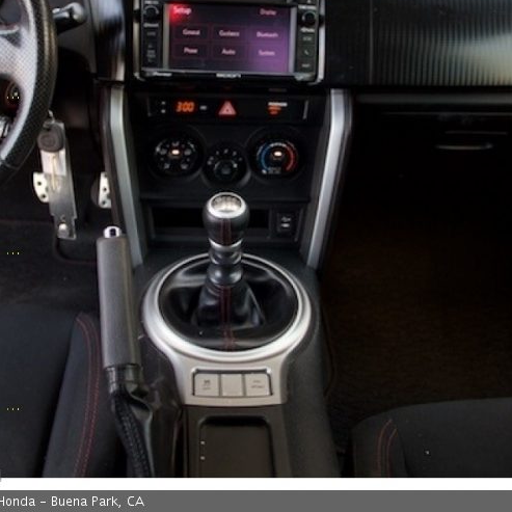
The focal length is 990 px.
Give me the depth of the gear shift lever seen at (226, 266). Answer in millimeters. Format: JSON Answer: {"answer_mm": 1026}
